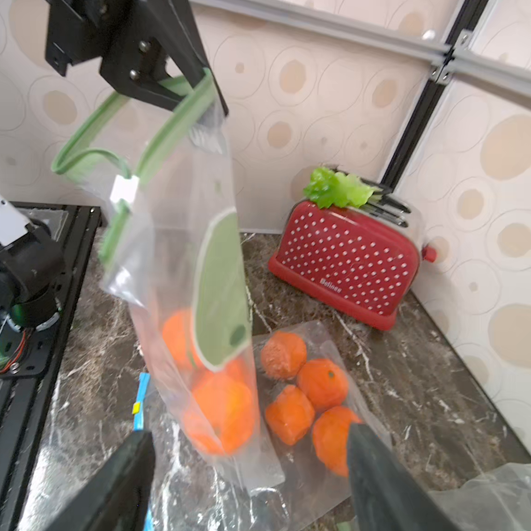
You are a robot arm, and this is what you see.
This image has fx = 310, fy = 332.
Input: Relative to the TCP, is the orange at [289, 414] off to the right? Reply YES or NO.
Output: YES
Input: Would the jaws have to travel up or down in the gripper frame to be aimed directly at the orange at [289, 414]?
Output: down
